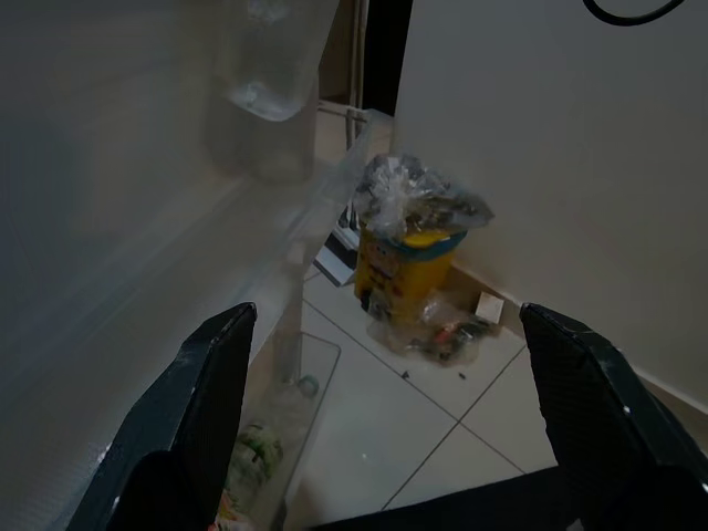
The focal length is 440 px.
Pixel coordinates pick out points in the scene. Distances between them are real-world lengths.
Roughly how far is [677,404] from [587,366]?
121.3 cm

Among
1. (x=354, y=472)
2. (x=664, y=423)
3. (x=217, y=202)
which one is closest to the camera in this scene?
(x=664, y=423)

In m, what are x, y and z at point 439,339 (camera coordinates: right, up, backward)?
(0.218, -0.188, -1.157)

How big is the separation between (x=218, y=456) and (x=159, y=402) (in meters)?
0.017

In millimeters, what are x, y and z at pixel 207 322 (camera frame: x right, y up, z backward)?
(-35, -13, -105)

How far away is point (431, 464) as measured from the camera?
933 millimetres

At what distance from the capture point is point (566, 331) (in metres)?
0.090

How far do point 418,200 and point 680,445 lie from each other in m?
0.987

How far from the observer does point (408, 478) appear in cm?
90.6

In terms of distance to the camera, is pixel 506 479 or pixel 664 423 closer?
pixel 664 423

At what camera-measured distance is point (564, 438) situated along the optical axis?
0.089m

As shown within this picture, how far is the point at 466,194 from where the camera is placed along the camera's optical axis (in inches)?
42.90

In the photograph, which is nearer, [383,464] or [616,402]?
[616,402]

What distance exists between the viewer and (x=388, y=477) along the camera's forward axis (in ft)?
2.964

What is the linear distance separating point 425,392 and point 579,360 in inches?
40.40

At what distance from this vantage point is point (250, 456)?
0.575 meters

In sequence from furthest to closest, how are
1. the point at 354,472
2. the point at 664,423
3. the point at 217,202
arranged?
the point at 354,472, the point at 217,202, the point at 664,423

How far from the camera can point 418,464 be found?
931 millimetres

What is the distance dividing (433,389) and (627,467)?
1.046 m

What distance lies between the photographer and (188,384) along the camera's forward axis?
0.076 m

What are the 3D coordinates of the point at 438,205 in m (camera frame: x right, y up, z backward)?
(0.194, 0.144, -1.045)

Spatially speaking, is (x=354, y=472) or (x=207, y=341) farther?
(x=354, y=472)
